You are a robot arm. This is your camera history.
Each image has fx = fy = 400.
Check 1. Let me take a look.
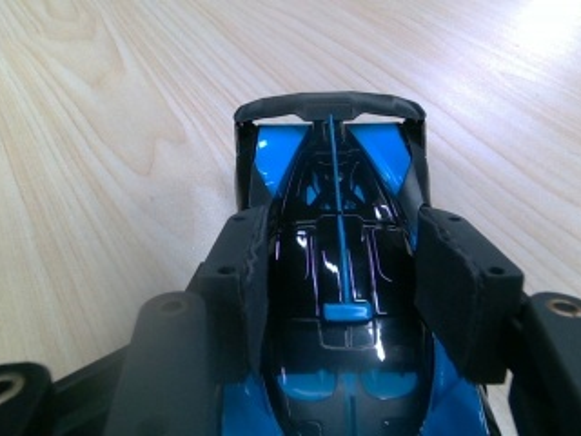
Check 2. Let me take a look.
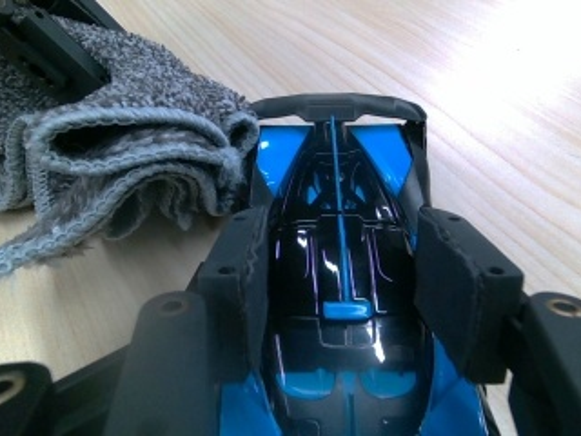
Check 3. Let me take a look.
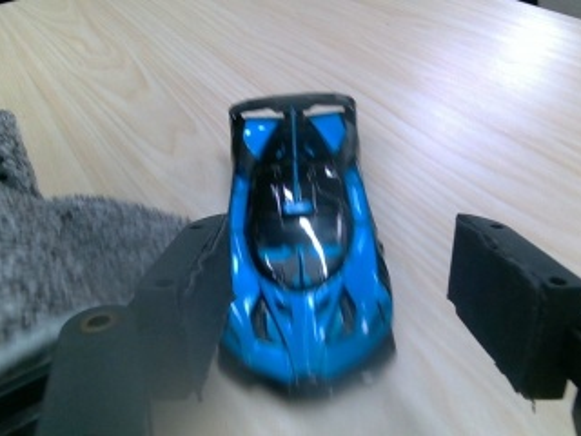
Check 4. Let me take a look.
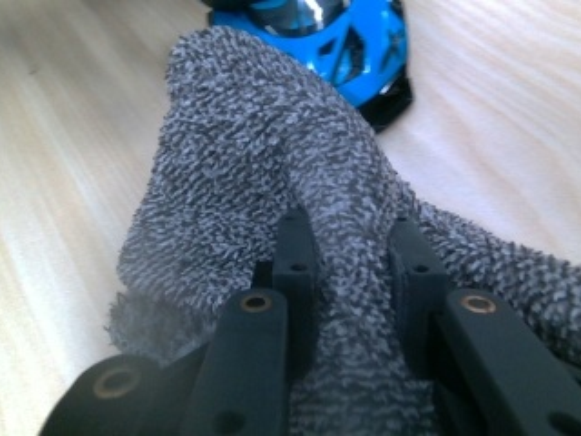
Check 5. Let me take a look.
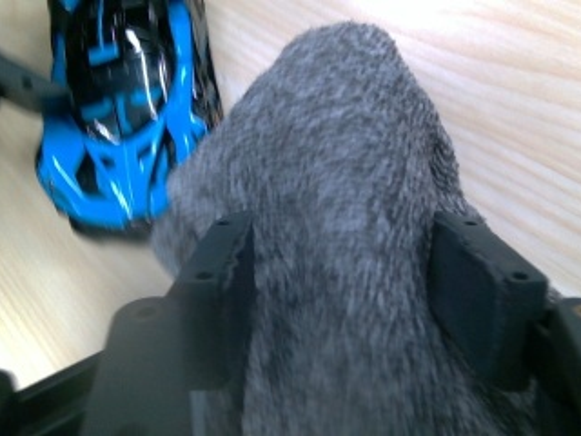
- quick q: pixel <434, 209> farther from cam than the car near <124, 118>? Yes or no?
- No
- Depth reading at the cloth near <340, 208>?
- The camera is 8.9 cm from the cloth near <340, 208>.
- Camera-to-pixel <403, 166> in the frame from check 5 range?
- The camera is 9.3 cm from pixel <403, 166> in the frame from check 5.
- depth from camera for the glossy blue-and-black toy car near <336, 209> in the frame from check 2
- Its depth is about 9.9 cm.
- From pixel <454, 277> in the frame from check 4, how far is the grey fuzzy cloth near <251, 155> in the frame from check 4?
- Straight line: 5.5 cm.
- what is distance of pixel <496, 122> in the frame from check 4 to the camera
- 12.6 cm, roughly.
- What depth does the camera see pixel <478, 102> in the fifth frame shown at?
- It's 14.9 cm away.
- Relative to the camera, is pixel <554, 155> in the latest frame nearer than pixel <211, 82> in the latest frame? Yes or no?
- Yes
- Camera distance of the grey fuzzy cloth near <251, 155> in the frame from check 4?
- About 9.9 cm from the camera.
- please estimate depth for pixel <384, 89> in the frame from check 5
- Depth: 10.0 cm.
